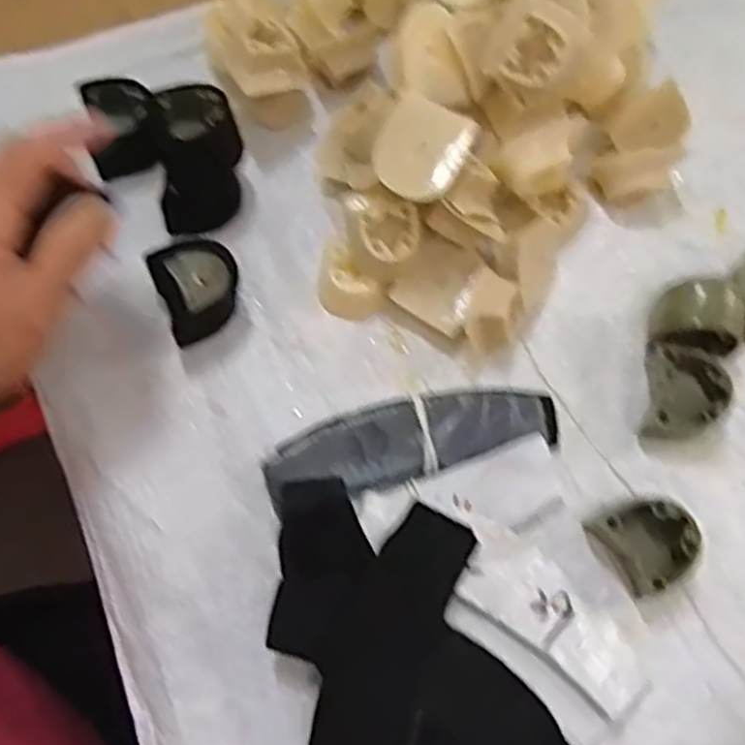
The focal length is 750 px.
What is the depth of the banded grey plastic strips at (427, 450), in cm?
40.1
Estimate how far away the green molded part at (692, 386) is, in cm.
40.2
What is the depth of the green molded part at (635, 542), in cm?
38.0
